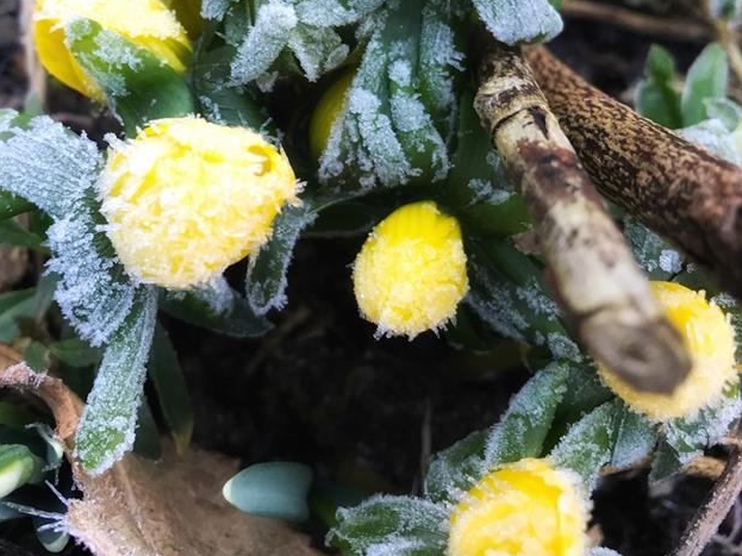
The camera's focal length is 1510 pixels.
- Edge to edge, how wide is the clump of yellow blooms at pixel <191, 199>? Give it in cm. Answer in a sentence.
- The clump of yellow blooms at pixel <191, 199> is roughly 1.8 cm across.
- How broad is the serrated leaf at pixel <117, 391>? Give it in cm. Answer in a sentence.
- Measured across, the serrated leaf at pixel <117, 391> comes to 0.5 cm.
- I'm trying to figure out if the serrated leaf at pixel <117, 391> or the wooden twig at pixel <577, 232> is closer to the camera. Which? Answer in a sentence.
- Of the serrated leaf at pixel <117, 391> and the wooden twig at pixel <577, 232>, the camera is closer to the wooden twig.
